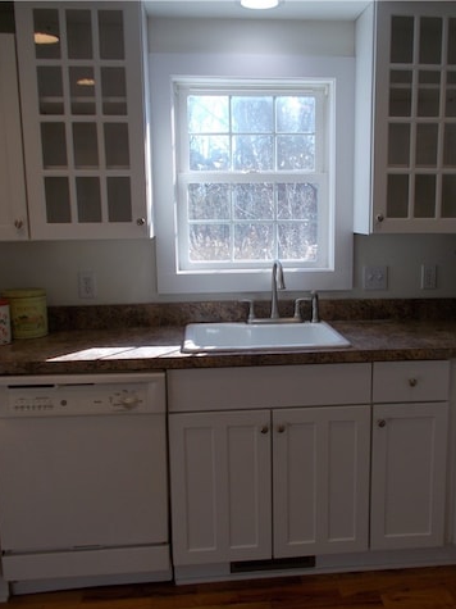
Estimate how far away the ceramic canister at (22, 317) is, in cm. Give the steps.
Endpoints: (24, 288), (24, 339)
Physical size ≈ 20.7 cm
Apparent size = 339 − 288 = 51 px
Focal length ≈ 560 px
Depth = focal length × physical size ÷ apparent size = 560 × 20.7 ÷ 51 = 227.3 cm
